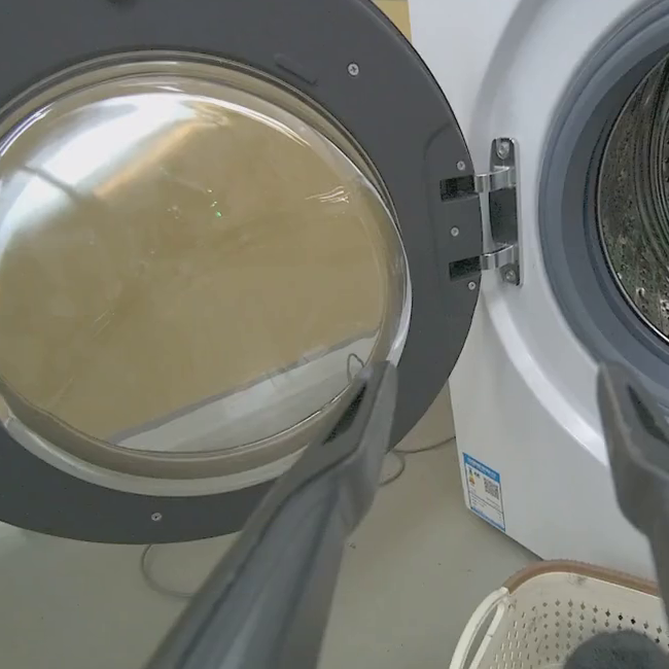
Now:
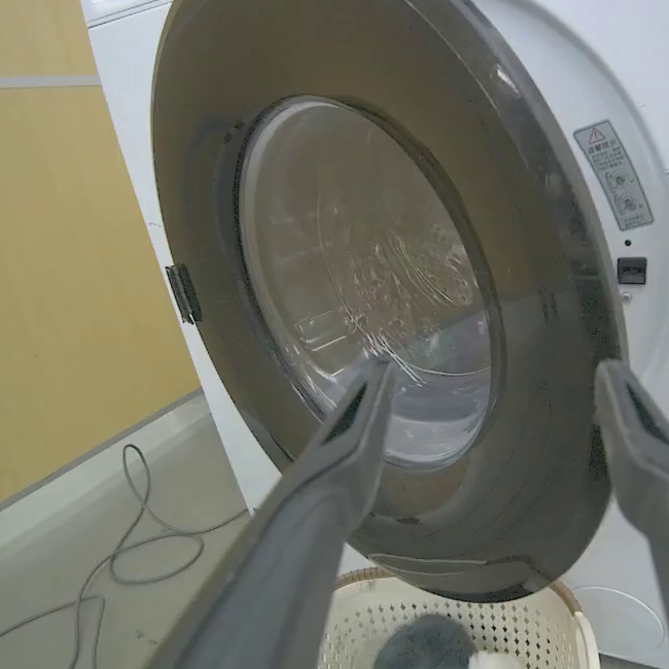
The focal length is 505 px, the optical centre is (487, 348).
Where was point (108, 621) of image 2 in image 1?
hidden
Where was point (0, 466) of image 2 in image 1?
[253, 351]
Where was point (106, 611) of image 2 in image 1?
hidden
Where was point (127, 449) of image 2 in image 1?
[350, 356]
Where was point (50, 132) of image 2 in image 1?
hidden
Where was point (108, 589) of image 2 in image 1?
hidden
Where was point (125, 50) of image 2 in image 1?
out of view
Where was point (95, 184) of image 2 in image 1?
hidden
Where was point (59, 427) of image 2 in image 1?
[301, 326]
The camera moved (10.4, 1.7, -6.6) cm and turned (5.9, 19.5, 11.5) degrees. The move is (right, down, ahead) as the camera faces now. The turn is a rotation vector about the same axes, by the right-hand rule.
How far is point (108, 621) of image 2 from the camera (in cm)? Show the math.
In image 1: hidden, so can't triangulate
Depth by eye ~ 72.2 cm
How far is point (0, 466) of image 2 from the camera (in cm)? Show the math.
In image 1: (253, 351)
Lens distortion: too large to triangulate
Depth by eye ~ 87.6 cm
